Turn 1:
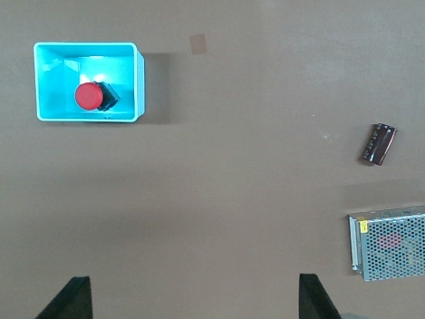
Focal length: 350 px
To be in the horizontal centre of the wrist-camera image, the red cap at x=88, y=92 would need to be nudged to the right.
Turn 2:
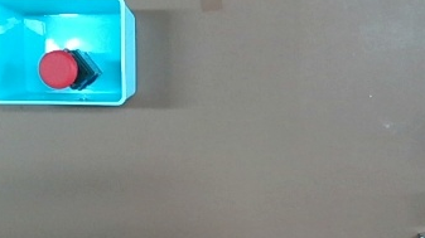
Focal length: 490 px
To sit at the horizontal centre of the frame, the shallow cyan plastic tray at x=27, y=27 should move right.
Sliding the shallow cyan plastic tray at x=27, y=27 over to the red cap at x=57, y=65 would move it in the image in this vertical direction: down.
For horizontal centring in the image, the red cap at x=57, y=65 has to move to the right.
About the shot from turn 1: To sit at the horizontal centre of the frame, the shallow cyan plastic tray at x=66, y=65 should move right.
